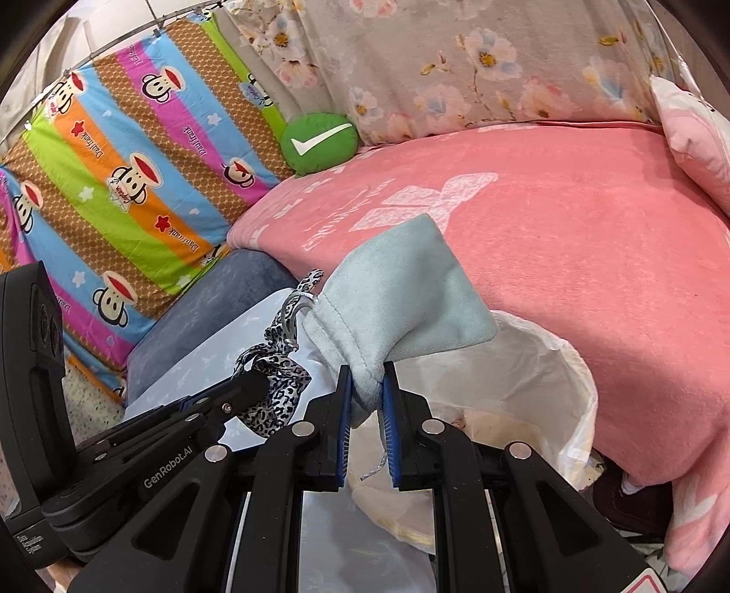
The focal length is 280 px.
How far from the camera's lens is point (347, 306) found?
0.130 metres

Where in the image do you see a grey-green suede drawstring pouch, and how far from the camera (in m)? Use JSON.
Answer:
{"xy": [402, 297], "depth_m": 0.122}

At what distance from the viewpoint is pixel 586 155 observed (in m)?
0.366

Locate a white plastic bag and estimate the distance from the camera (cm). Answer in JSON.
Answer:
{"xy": [524, 365], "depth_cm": 29.1}

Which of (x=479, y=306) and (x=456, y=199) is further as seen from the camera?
(x=456, y=199)

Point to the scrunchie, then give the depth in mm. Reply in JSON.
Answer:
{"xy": [273, 373], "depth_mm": 158}

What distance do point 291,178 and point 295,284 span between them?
0.602 metres

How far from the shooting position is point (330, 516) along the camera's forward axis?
216 millimetres

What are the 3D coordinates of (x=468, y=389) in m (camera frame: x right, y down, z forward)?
(0.147, 0.120, 0.381)

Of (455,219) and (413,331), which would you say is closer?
(413,331)

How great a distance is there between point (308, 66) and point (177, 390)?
4.012 ft

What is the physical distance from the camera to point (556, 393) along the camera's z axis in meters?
0.248

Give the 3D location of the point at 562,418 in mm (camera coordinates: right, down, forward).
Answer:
(213, 121, 237)

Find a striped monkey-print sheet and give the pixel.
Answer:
[127,182]

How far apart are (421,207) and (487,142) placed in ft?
1.133

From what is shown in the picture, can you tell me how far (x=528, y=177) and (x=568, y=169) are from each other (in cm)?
8.7

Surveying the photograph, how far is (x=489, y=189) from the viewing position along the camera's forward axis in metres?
0.426

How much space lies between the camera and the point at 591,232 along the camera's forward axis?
26.1 cm

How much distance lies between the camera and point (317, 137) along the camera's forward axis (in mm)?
1058

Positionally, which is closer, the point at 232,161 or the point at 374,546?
the point at 374,546

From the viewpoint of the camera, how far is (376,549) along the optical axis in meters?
0.177
